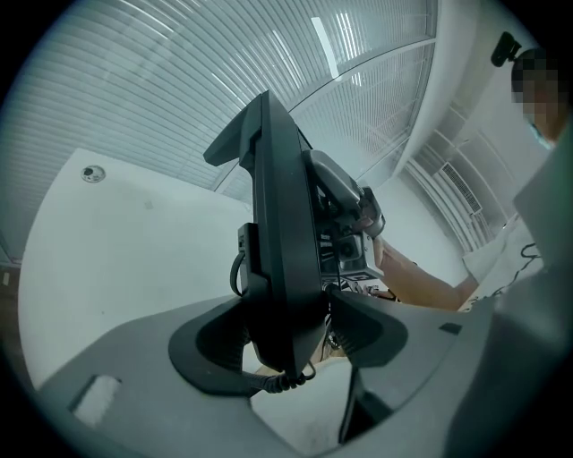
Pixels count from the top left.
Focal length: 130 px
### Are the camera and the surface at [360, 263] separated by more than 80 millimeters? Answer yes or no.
Yes

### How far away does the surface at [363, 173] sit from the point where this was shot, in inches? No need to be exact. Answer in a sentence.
The surface at [363, 173] has a depth from the camera of 49 inches.

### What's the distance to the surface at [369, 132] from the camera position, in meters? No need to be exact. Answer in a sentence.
Along the camera's viewing axis, the surface at [369, 132] is 0.74 meters out.

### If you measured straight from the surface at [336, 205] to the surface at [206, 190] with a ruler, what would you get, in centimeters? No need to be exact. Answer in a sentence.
The surface at [336, 205] and the surface at [206, 190] sit about 52 centimeters from each other.

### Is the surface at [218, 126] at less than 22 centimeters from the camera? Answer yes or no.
No

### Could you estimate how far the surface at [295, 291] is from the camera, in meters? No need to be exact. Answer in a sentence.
The range from the camera to the surface at [295, 291] is 0.09 meters.

